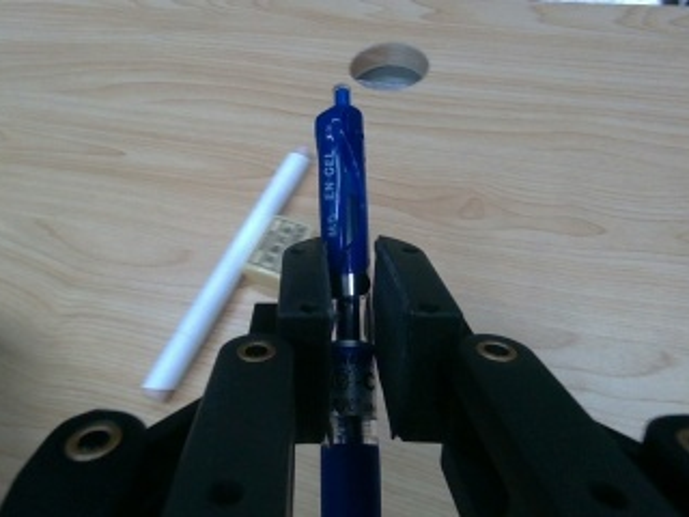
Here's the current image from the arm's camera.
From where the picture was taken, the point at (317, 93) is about 292 millimeters away.
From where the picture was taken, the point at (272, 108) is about 286 millimeters away.
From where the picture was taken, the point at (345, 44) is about 319 millimeters away.
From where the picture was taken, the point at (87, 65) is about 327 millimeters away.
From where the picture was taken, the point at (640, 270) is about 212 millimeters away.
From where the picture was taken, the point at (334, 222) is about 104 millimeters away.
